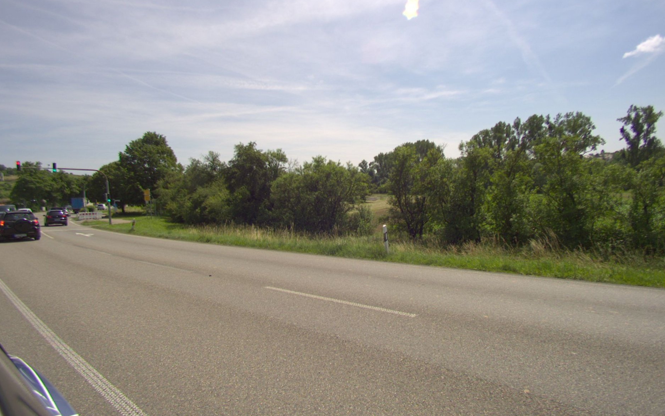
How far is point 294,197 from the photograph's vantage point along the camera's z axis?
25371mm

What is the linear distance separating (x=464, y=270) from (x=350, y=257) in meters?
3.65

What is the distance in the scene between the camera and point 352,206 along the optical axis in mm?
23990

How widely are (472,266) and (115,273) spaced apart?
8902mm

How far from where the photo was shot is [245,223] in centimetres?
2897

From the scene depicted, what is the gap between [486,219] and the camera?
1697 cm

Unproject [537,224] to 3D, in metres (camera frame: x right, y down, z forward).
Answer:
(9.81, 0.78, 17.30)

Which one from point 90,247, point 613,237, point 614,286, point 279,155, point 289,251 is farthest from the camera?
point 279,155

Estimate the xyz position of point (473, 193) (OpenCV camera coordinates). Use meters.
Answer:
(6.78, -0.69, 17.27)

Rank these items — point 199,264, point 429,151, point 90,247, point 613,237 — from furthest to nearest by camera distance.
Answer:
point 429,151
point 90,247
point 613,237
point 199,264

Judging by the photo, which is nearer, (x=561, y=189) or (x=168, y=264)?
(x=168, y=264)

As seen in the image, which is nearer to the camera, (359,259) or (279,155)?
(359,259)

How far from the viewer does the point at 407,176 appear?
2044cm

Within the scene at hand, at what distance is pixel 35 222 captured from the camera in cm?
1951

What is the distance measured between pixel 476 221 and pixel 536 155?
3.60 meters

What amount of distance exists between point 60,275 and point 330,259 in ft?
22.7

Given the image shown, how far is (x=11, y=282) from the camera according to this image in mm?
7847

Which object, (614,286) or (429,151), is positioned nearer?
(614,286)

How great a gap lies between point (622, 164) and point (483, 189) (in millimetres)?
5213

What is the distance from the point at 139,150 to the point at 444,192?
60.0 meters

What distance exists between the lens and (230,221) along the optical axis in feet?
110

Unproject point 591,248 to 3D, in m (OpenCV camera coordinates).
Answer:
(10.12, 1.54, 14.12)

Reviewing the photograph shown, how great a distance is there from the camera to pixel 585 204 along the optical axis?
13315mm
